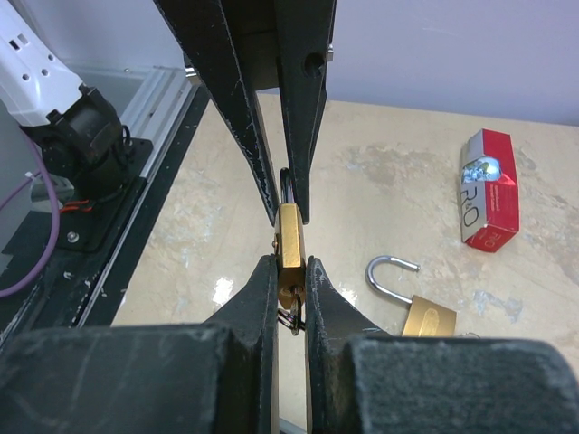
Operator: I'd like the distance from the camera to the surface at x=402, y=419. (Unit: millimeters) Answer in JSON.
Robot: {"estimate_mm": 29}
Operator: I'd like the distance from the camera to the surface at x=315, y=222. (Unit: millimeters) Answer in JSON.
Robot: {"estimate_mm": 476}
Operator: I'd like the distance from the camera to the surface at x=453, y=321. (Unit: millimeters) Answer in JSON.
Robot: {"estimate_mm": 388}
